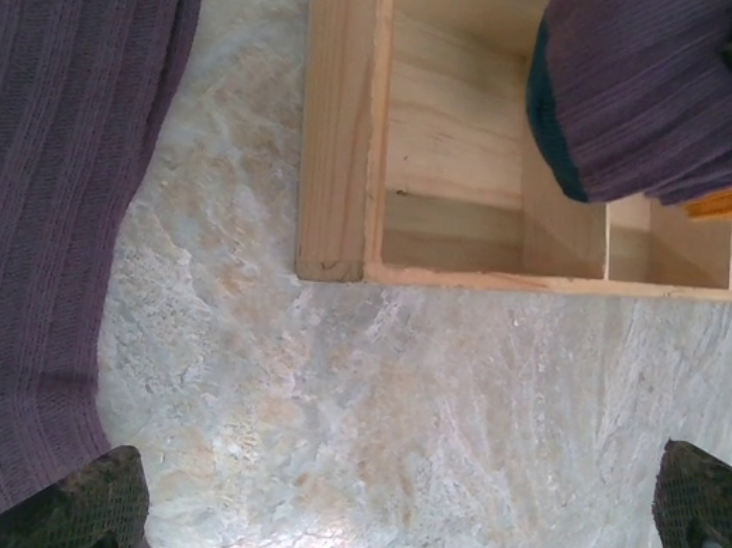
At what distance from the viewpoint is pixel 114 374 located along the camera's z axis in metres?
0.173

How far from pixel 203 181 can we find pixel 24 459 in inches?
3.75

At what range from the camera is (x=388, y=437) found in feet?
0.742

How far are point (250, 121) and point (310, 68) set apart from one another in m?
0.029

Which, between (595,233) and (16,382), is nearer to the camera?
(16,382)

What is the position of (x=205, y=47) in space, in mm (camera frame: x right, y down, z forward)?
(-53, -75, 186)

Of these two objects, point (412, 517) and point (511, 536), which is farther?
point (511, 536)

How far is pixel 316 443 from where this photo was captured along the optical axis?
0.209m

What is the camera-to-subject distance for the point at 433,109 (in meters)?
0.231

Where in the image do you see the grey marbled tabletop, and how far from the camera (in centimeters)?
(439, 409), 24.0 centimeters

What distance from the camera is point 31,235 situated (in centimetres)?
15.0

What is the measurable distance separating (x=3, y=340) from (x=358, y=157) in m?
0.106

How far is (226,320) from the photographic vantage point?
0.625 ft

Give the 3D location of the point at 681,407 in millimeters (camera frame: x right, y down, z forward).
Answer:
(206, 87, 346)

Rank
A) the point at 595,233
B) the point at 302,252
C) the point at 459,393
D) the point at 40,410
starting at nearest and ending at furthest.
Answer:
the point at 40,410 → the point at 302,252 → the point at 595,233 → the point at 459,393

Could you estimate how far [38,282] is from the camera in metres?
0.149

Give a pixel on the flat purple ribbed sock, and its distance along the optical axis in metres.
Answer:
(44,226), 0.152 metres

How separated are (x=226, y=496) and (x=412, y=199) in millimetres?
131

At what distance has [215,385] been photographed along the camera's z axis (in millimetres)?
189
